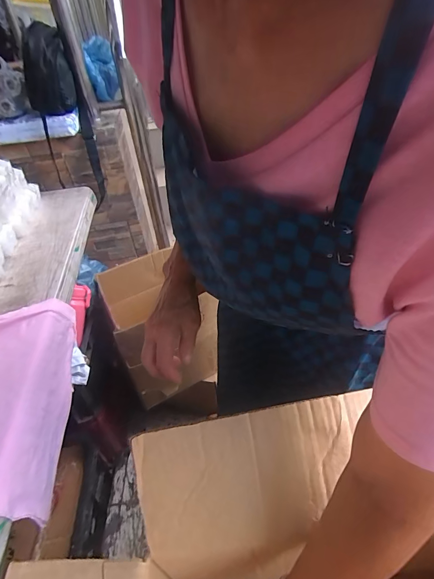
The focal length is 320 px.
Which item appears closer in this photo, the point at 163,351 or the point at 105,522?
the point at 163,351

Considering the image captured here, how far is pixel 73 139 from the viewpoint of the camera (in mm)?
923

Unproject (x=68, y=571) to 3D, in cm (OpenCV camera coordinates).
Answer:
(-14.4, 27.4, 31.1)

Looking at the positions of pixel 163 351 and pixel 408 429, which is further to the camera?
pixel 163 351

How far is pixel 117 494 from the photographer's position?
0.83 meters

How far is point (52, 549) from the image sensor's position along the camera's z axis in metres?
0.71

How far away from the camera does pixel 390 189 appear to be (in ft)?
0.43

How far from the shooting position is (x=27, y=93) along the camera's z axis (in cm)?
84.2

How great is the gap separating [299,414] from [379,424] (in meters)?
0.14

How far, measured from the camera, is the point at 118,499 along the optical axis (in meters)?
0.82

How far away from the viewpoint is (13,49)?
115.1 cm

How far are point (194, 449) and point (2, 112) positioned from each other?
99.4 centimetres

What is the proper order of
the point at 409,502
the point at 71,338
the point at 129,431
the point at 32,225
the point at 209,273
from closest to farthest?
the point at 409,502 < the point at 209,273 < the point at 71,338 < the point at 32,225 < the point at 129,431

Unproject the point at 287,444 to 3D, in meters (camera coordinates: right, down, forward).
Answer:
(0.072, 0.158, 0.326)

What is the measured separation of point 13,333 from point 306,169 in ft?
1.68

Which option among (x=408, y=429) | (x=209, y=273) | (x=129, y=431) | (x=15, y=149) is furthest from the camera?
(x=129, y=431)

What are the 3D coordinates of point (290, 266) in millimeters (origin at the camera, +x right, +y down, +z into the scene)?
(44, -13, 188)

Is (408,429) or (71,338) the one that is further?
(71,338)

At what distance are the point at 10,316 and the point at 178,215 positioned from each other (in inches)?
15.49

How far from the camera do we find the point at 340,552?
24.1 centimetres

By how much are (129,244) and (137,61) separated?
965 mm

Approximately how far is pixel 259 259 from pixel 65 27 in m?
1.04

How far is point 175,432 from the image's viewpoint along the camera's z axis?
0.32 meters
